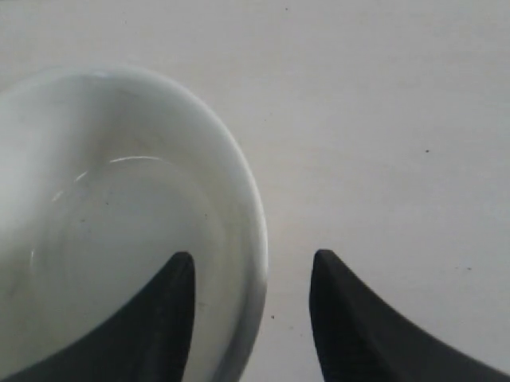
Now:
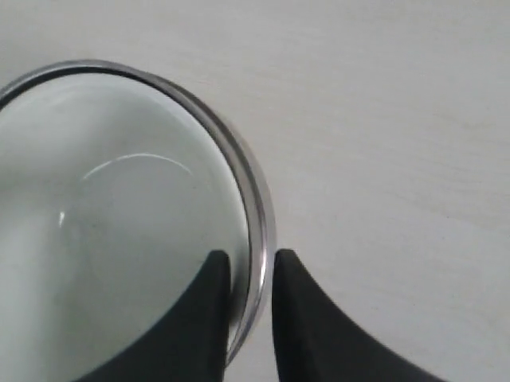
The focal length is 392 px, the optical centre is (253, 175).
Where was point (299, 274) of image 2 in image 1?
on the gripper
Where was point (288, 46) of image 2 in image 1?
out of view
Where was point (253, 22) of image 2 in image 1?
out of view
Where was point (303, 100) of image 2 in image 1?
out of view
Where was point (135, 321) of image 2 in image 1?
out of view
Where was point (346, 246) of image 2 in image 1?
out of view
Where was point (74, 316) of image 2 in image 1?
out of view
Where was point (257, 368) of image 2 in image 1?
out of view
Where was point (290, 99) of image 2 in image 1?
out of view
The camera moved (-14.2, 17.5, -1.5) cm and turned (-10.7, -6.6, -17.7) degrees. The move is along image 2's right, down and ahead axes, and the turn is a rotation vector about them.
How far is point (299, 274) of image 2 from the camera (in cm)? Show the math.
Same point in image 1: it moves with the camera, so can't triangulate
Estimated depth ≈ 9.9 cm
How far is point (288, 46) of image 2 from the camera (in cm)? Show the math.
Same point in image 1: out of view, so can't triangulate
Estimated depth ≈ 21.0 cm
